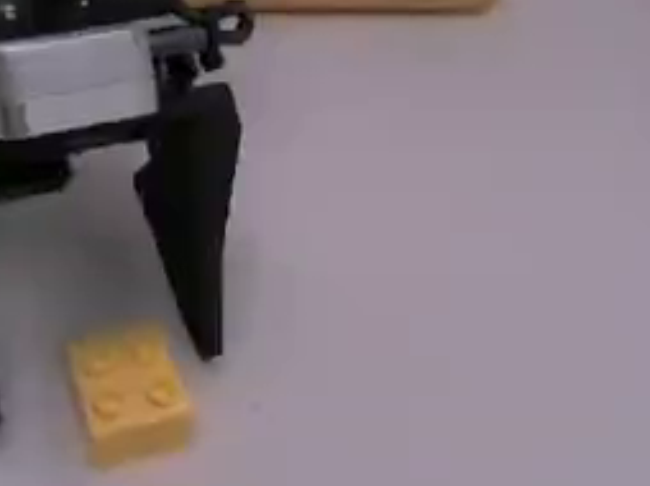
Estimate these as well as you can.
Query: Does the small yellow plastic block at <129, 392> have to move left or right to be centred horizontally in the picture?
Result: right
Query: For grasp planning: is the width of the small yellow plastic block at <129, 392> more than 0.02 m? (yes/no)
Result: yes
